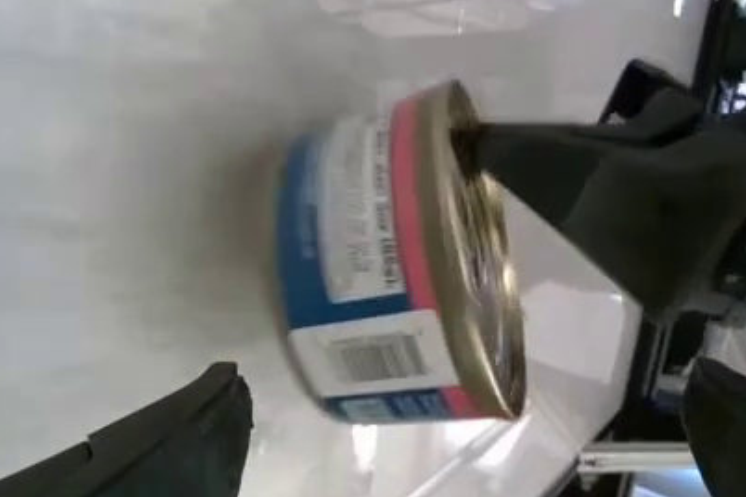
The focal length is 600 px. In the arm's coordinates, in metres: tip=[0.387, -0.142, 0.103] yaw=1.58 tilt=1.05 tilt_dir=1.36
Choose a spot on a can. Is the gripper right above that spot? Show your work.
Can: at (396, 273)
Where the gripper would land: (169, 284)
Gap right in the picture ≈ 0.024 m
Gap up in the picture ≈ 0.005 m
Picture right, in the arm's axes = (cos(yaw), sin(yaw)) = (cos(1.58), sin(1.58)) = (-0.009, 1.000)
Picture up, in the arm's axes = (-sin(yaw), cos(yaw)) = (-1.000, -0.009)
Move = gap right × picture right + gap up × picture up = 0.024 × (-0.009, 1.000) + 0.005 × (-1.000, -0.009) = (-0.005, 0.024) m
Target = tip + move = (0.387, -0.142) + (-0.005, 0.024) = (0.382, -0.118) m
Length of the move = √((-0.005)² + 0.024²) = 0.025 m
Lined up (within 0.02 m)? 0.025 ≥ 0.02, so no
